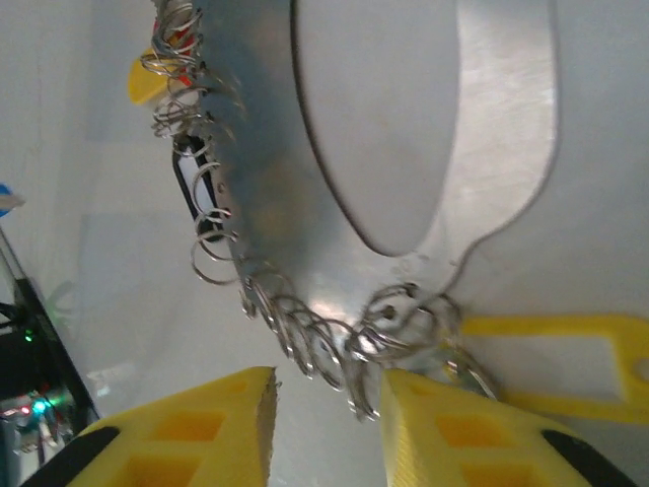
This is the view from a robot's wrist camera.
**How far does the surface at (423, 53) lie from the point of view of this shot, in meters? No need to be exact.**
The surface at (423, 53) sits about 0.10 m away.

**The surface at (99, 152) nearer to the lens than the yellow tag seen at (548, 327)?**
No.

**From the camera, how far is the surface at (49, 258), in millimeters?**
Roughly 356 mm from the viewpoint.

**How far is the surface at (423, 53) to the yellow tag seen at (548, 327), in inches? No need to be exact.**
My estimate is 3 in.

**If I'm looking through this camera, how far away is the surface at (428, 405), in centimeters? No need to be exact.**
About 7 cm.

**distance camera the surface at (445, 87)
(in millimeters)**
The surface at (445, 87) sits about 96 mm away.

